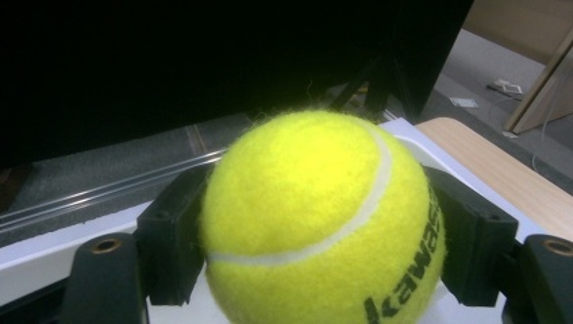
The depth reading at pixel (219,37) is 918 mm.
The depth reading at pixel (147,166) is 1196 mm.
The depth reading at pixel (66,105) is 882 mm.
